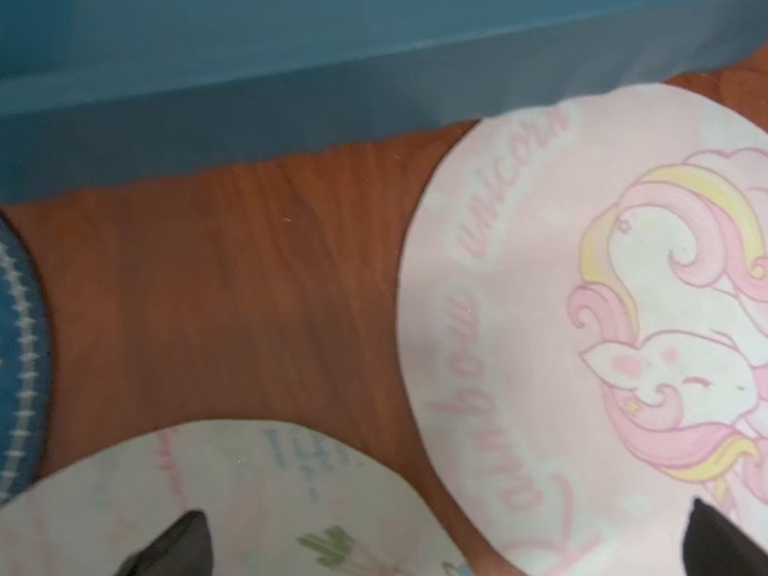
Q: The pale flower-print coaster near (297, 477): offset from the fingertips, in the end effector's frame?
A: Left 1.9 inches, down 1.6 inches, forward 1.6 inches.
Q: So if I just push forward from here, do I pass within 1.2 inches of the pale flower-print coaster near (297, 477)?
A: No.
